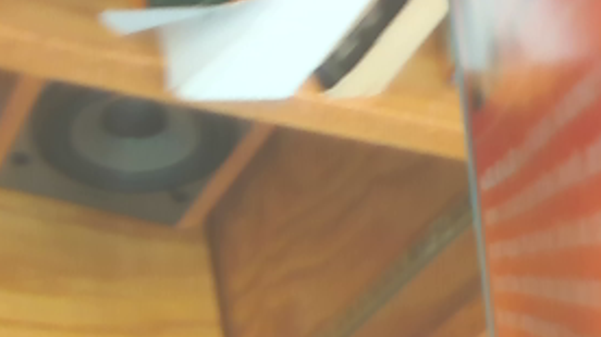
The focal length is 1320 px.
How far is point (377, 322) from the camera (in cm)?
67.4
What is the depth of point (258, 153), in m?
0.814
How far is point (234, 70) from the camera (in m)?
0.461
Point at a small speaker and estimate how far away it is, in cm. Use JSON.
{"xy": [136, 157], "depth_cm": 80.7}
